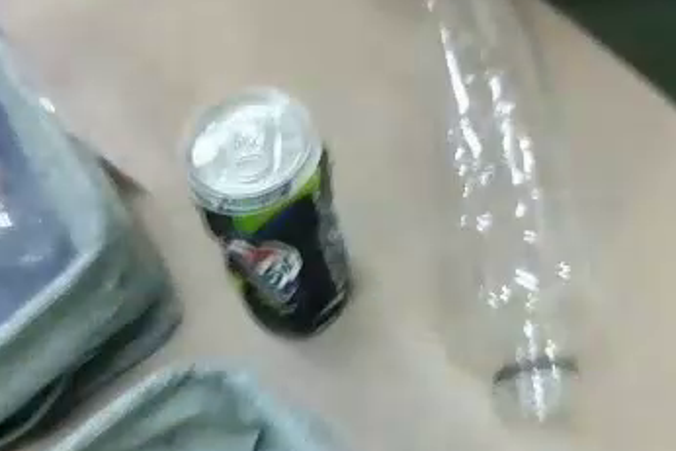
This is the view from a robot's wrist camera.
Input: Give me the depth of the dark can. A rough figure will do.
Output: 0.27 m
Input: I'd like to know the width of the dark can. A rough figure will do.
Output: 0.05 m
